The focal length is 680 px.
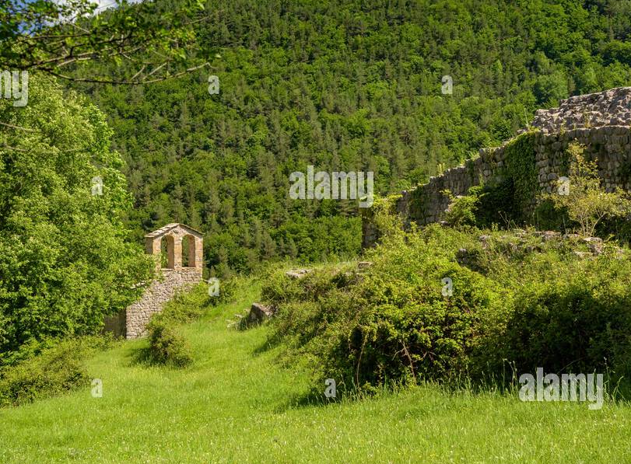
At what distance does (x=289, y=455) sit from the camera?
7.30 m

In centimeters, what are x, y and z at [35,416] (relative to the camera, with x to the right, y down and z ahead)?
(-567, 375, 1402)

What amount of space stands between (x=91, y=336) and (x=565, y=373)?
15.5m

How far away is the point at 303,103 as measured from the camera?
7736 centimetres

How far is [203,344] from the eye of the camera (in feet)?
75.2

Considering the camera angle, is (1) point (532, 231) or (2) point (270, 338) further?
(2) point (270, 338)

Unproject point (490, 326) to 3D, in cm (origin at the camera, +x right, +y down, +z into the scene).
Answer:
(283, 152, 1098)

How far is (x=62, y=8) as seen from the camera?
4423mm

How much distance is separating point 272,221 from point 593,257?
164ft

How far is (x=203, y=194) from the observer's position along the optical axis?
6529 cm

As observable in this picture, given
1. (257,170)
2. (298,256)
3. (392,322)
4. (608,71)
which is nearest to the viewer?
(392,322)

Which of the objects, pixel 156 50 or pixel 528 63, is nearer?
pixel 156 50

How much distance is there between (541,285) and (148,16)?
831 centimetres

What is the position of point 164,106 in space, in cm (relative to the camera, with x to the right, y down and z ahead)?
(-1636, -1370, 7435)

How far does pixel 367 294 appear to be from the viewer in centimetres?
1300

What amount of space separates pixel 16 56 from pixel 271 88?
253 ft

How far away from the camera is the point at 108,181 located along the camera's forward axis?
26.8m

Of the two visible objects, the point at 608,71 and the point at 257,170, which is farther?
the point at 257,170

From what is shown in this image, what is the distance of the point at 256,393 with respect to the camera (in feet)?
45.0

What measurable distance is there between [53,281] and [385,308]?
14.5 metres

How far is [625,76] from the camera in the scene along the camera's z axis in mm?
43310

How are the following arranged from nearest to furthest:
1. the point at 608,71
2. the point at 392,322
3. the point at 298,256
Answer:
the point at 392,322 → the point at 608,71 → the point at 298,256

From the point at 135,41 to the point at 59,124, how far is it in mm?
20147
